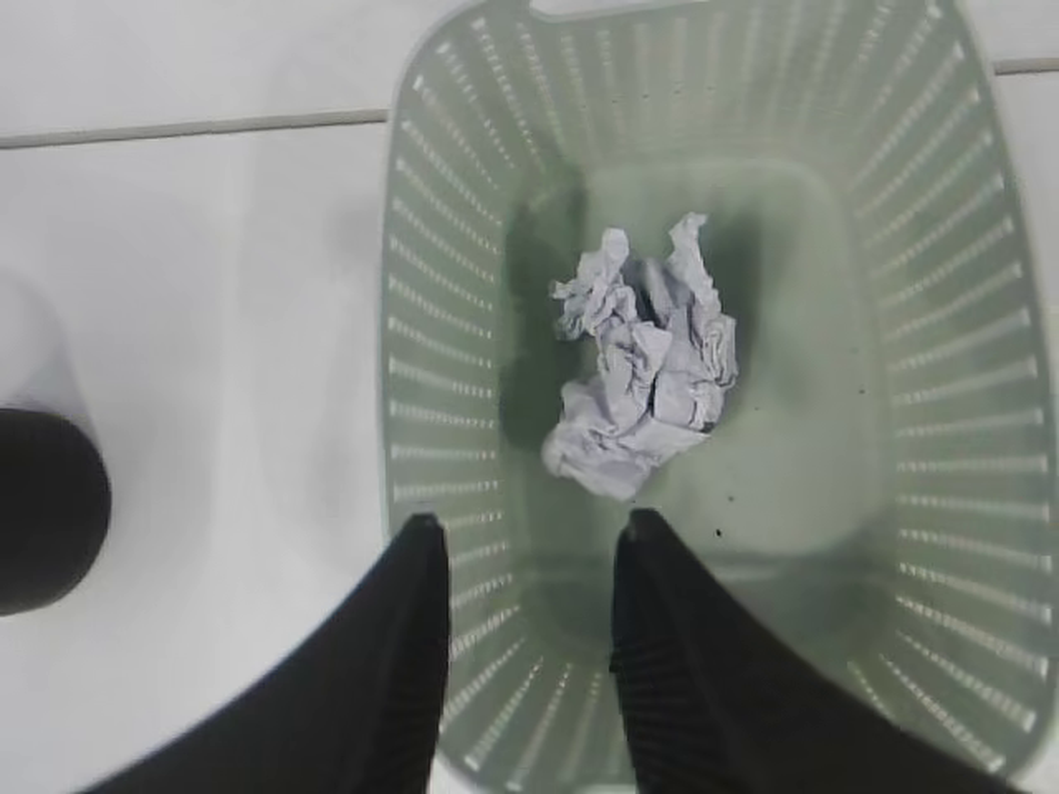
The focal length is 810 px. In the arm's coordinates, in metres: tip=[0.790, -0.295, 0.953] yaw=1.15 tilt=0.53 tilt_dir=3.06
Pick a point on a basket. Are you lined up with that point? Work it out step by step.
Basket: at (449, 298)
Going straight down, the gripper lands at: (598, 474)
Offset right in the picture ≈ -0.046 m
Offset up in the picture ≈ 0.056 m
Picture right, in the arm's axes = (cos(yaw), sin(yaw)) = (cos(1.15), sin(1.15)) = (0.408, 0.913)
Picture up, in the arm's axes = (-sin(yaw), cos(yaw)) = (-0.913, 0.408)
Move = offset right × picture right + offset up × picture up = -0.046 × (0.408, 0.913) + 0.056 × (-0.913, 0.408) = (-0.070, -0.019) m
Target = tip + move = (0.790, -0.295) + (-0.070, -0.019) = (0.720, -0.314) m
Distance to move = √((-0.070)² + (-0.019)²) = 0.073 m
Lined up (within 0.02 m)? 0.073 ≥ 0.02, so no
